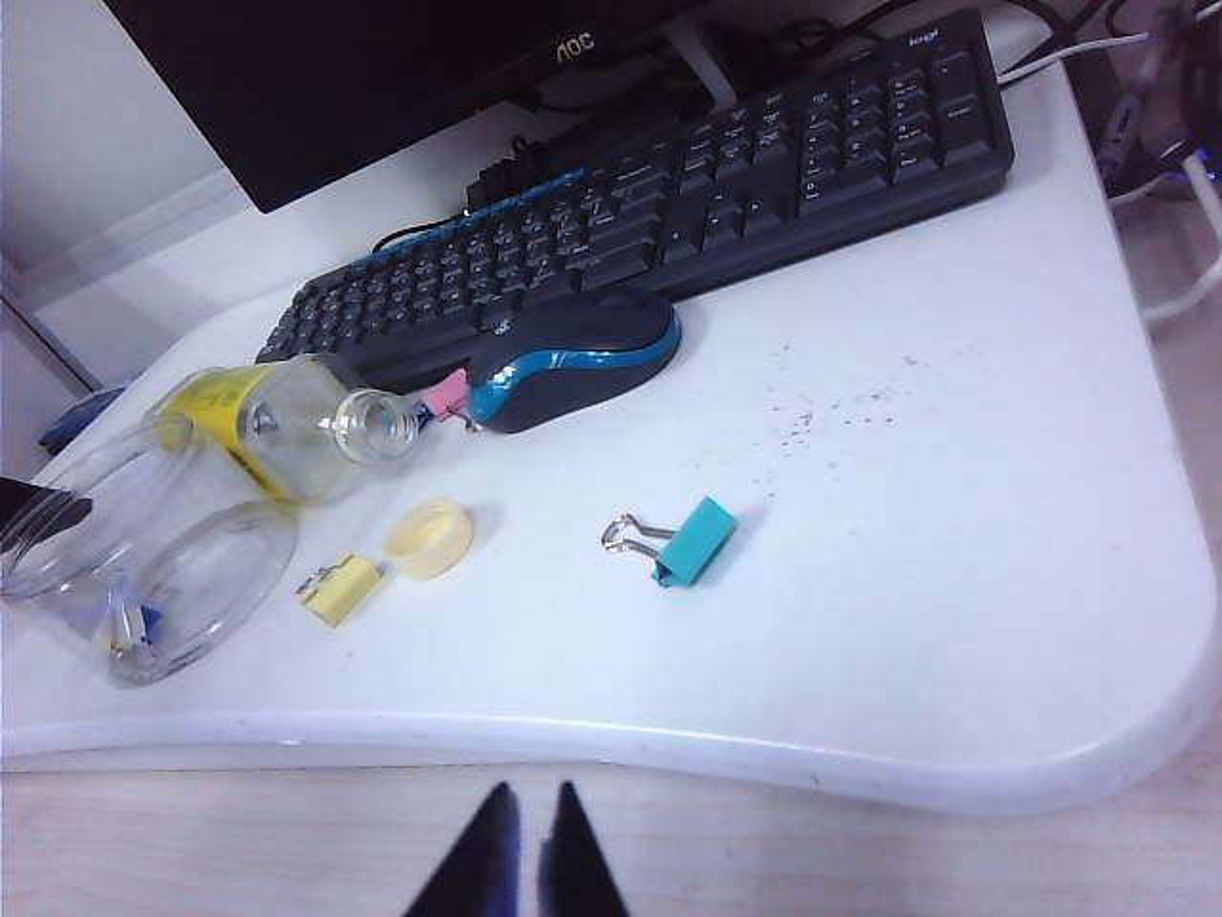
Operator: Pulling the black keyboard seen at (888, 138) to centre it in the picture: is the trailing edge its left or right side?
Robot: right
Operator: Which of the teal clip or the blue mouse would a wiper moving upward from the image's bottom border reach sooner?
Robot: the teal clip
